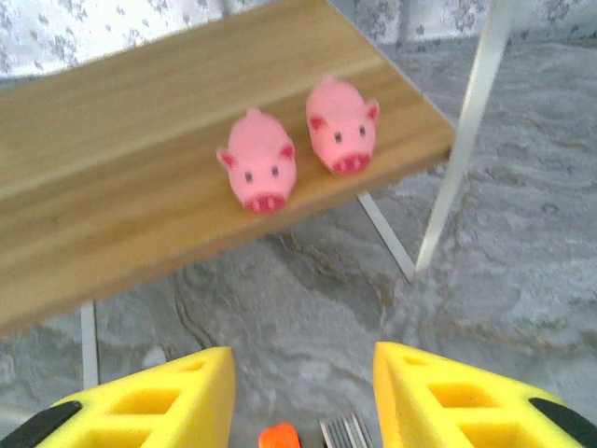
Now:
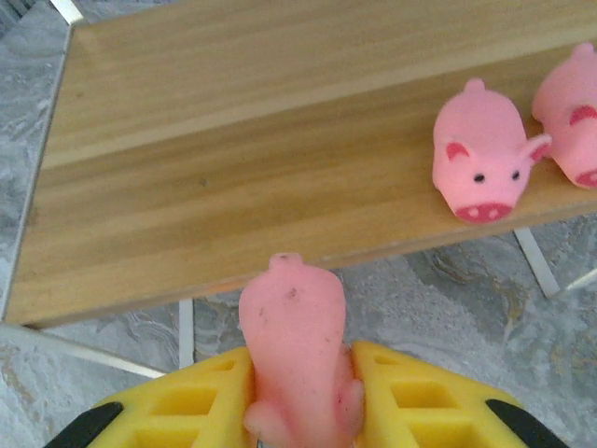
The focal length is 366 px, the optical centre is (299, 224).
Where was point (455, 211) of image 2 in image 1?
[245, 206]
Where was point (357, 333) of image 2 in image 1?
[255, 347]
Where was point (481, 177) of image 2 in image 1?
[249, 176]
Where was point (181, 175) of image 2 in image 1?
[35, 218]
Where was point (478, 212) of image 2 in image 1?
[258, 204]
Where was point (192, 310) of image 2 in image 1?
[96, 356]
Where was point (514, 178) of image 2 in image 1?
[274, 173]
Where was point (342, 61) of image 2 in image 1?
[175, 109]
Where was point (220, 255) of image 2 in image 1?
[65, 276]
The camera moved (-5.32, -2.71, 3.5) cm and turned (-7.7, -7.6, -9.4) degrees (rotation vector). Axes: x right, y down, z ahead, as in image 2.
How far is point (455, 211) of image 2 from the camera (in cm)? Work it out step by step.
In image 1: (245, 206)
Lens distortion: small
With the camera's turn undone = (245, 206) rotated by (7.7, 7.6, 9.4) degrees = (301, 152)
Disparity in x = 301 - 455 = -154 px
Pixels from centre = 301 - 299 = 2 px
Depth = (focal length * move right - pixels from centre * move ahead) / disparity = (366 * (-5.32) - 2 * 3.5) / (-154) = (-1947.12 - 7) / (-154) = -1954.12 / (-154) = 12.7 cm
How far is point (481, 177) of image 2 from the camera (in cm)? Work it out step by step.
In image 1: (249, 176)
Lens distortion: small
With the camera's turn undone = (249, 176) rotated by (7.7, 7.6, 9.4) degrees = (310, 122)
Disparity in x = 310 - 481 = -171 px
Pixels from centre = 310 - 299 = 11 px
Depth = (focal length * move right - pixels from centre * move ahead) / disparity = (366 * (-5.32) - 11 * 3.5) / (-171) = (-1947.12 - 38.5) / (-171) = -1985.62 / (-171) = 11.6 cm
